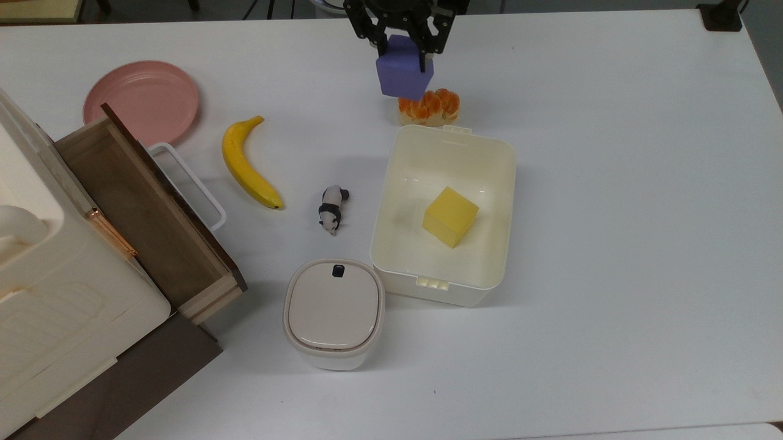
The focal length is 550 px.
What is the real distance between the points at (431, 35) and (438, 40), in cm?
3.0
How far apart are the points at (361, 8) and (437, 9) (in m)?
0.098
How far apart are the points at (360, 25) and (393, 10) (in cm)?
8.6
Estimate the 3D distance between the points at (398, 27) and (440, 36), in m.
0.055
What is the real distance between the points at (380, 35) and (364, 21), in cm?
4.0
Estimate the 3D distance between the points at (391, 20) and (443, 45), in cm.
7.1
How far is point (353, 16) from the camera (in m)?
0.687
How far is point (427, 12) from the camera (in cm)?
64.4
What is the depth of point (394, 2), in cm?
61.2
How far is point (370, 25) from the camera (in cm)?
71.6
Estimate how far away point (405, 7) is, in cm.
61.7
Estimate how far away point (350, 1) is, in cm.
67.0
